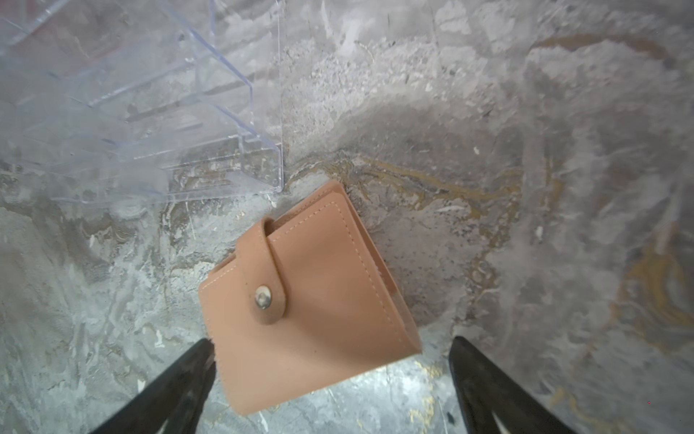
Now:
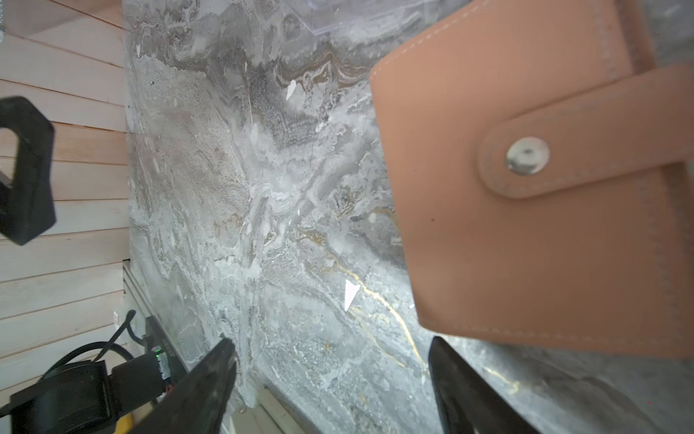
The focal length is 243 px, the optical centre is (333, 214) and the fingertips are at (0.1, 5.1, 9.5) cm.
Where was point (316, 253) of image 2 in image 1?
[119, 363]
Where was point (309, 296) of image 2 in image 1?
[119, 400]
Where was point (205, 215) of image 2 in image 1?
[37, 345]
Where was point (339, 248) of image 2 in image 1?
[131, 356]
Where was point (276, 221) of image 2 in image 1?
[92, 342]
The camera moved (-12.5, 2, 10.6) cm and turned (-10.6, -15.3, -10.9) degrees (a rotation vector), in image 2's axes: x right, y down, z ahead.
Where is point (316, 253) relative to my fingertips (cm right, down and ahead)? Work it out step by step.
Match in image 1: (119, 363)
Lens distortion: small
Without the rotation = (119, 363) rotated by (10.6, 15.3, 10.9) degrees = (210, 261)
Disparity in x = 210 - 316 = -106 px
Pixels from centre = 210 - 333 = -123 px
Depth = (focal length × move right - pixels from centre × move ahead) / disparity = (243 × (-12.5) - (-123) × 10.6) / (-106) = (-3037.5 - (-1303.8)) / (-106) = -1733.7 / (-106) = 16.4 cm
Right of the camera = (x - centre x) × depth / focal length = (316 - 333) × 16.4 / 243 = -1.1 cm
Down from the camera = (y - centre y) × depth / focal length = (253 - 214) × 16.4 / 243 = 2.6 cm
From the fingertips = (right, down, depth) - fingertips = (-1.1, 2.6, 16.4) - (0.1, 5.1, 9.5) = (-1.2, -2.5, 6.9) cm
Between the fingers? no
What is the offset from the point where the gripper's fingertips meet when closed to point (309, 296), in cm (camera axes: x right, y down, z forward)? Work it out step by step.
Match in image 1: (119, 400)
Lens distortion: small
Without the rotation = (119, 400) rotated by (10.6, 15.3, 10.9) degrees = (208, 287)
Disparity in x = 208 - 309 = -101 px
Pixels from centre = 208 - 333 = -125 px
Depth = (focal length × move right - pixels from centre × move ahead) / disparity = (243 × (-12.5) - (-125) × 10.6) / (-101) = (-3037.5 - (-1325)) / (-101) = -1712.5 / (-101) = 17.0 cm
Right of the camera ≈ -1.6 cm
Down from the camera ≈ 5.3 cm
From the fingertips = (right, down, depth) - fingertips = (-1.6, 5.3, 17.0) - (0.1, 5.1, 9.5) = (-1.7, 0.2, 7.5) cm
Between the fingers? no
